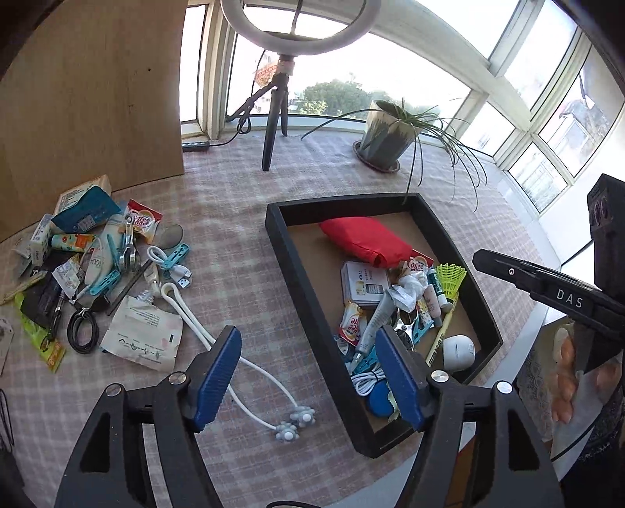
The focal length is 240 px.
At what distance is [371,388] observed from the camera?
0.261 meters

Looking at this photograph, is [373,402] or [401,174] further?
[401,174]

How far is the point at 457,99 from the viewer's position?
2.017ft

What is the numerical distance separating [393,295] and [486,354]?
8.94 inches

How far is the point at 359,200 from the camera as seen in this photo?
1.280 feet

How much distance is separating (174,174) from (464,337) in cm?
55.4

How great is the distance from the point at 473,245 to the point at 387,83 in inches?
20.15

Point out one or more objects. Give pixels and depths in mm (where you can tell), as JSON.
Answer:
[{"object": "tray", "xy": [297, 281], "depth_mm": 291}, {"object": "red pouch", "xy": [365, 240], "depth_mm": 323}, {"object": "bare checked counter", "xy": [242, 235], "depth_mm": 341}, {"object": "bag", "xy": [408, 287], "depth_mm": 315}, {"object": "white cable", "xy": [202, 333]}]

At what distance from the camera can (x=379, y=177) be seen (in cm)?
51.9

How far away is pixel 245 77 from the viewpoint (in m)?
0.379

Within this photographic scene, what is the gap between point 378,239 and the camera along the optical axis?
32.7 centimetres

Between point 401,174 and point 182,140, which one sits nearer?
point 182,140

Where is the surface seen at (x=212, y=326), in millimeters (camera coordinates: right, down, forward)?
(-117, 75, 270)

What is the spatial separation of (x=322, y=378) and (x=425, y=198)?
48.8 centimetres

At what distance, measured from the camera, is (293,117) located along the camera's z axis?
1.771 feet

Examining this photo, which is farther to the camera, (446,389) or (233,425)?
(233,425)

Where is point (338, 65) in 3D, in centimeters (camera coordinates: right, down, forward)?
(7.4, -49.2, 43.8)

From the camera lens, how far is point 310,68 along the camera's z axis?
1.404ft
